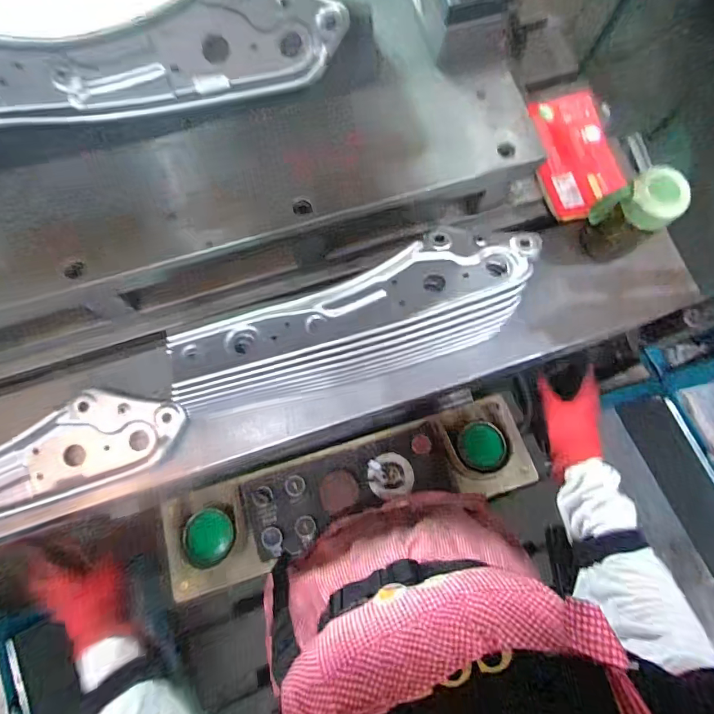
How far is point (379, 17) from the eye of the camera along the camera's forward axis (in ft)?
1.791

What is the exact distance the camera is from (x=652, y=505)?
1.365 metres

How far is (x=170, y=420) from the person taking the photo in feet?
1.735

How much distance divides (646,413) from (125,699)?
101.5 centimetres

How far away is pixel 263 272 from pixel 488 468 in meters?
0.438

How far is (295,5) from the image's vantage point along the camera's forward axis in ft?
1.389

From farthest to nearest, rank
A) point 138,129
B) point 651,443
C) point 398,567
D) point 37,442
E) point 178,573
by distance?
point 651,443
point 178,573
point 37,442
point 138,129
point 398,567

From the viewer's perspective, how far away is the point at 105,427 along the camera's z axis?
52.3 cm

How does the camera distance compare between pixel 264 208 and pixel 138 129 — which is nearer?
pixel 138 129

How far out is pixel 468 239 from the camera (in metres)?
0.518

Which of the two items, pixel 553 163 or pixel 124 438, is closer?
pixel 124 438

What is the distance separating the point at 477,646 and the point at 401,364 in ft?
1.154

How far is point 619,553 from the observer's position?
443 mm

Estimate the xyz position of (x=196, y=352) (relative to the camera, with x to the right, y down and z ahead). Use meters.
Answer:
(-0.183, -0.005, 0.496)

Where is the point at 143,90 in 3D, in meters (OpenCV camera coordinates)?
(-0.216, -0.269, 0.442)

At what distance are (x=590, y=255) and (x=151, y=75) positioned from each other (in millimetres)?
576

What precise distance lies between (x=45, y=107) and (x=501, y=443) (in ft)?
2.245

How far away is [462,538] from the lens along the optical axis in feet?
1.497

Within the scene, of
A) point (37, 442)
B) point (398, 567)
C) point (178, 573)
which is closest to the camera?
point (398, 567)

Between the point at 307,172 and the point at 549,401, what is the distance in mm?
415

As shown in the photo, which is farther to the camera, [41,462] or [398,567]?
[41,462]

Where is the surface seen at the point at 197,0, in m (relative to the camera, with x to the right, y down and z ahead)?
(-0.143, -0.320, 0.391)

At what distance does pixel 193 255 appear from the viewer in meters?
0.562
